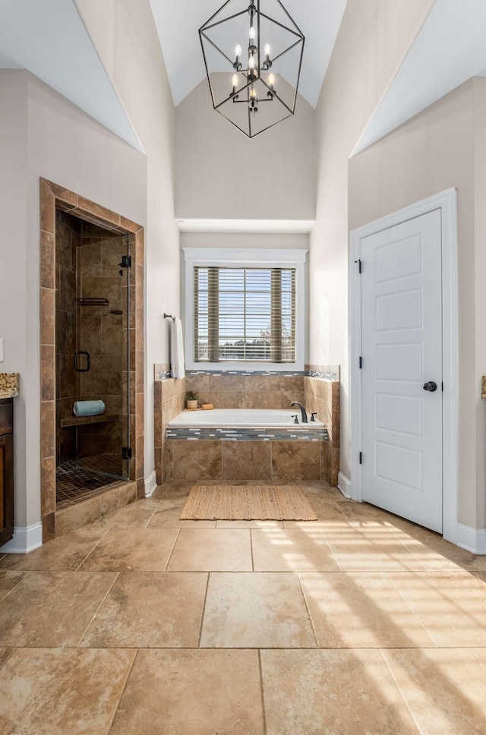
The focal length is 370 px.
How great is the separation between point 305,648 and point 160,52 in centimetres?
449

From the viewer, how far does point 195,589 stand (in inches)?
72.1

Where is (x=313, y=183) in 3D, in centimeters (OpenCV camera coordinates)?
(76, -199, 404)

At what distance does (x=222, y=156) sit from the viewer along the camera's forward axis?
158 inches

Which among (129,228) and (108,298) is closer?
(129,228)

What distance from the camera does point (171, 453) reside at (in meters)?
3.41

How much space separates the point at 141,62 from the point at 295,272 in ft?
8.22

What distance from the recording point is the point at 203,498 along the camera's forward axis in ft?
9.86

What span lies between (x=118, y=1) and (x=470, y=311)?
290 centimetres

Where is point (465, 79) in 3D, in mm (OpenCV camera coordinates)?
(1285, -1661, 2148)

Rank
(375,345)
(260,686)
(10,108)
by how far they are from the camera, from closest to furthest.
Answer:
1. (260,686)
2. (10,108)
3. (375,345)

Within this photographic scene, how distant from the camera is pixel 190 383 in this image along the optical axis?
4516 millimetres

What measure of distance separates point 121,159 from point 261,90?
7.58ft

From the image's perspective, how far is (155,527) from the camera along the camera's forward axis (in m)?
2.51

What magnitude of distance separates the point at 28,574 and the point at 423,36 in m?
3.41

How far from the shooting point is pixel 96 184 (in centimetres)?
258

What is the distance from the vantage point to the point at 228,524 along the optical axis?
2.57m

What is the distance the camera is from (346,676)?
133cm

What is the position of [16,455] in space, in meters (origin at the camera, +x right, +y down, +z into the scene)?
(-1.31, 0.51, 2.15)

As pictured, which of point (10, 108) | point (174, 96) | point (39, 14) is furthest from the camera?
point (174, 96)

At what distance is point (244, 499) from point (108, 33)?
323cm

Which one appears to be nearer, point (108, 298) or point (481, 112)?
point (481, 112)

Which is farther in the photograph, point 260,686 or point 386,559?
point 386,559
